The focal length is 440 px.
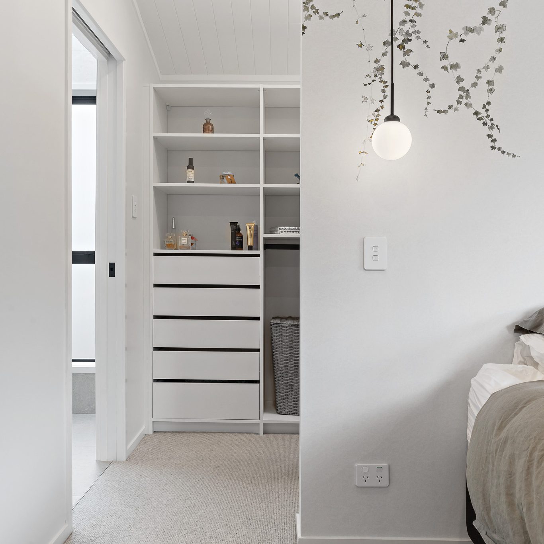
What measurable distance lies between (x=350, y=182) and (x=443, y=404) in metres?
0.83

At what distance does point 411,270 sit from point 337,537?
37.9 inches

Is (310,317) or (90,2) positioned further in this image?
(90,2)

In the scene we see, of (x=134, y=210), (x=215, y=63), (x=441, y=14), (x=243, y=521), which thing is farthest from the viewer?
(x=215, y=63)

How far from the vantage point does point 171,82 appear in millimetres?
2979

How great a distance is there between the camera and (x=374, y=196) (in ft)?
4.89

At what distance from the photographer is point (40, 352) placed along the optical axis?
149 cm

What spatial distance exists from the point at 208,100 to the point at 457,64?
1.82 m

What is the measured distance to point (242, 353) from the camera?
105 inches

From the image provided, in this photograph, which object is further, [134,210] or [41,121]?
[134,210]

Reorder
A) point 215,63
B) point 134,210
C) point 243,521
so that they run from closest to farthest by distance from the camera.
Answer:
point 243,521 < point 134,210 < point 215,63

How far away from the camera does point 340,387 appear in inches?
59.6

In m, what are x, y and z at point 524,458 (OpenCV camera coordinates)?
(0.56, 0.42, 0.97)

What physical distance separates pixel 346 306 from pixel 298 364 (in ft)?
4.22

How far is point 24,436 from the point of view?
4.54 ft

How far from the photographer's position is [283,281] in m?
3.02

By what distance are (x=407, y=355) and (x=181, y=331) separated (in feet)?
5.09

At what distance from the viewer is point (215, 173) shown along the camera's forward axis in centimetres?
303

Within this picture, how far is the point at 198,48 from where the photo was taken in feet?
9.16

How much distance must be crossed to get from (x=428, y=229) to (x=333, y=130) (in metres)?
0.47

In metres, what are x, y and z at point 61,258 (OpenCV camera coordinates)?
(-0.79, -0.05, 1.64)

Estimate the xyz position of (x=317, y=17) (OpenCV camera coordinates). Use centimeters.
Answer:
(15, -85, 146)

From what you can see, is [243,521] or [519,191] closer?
[519,191]
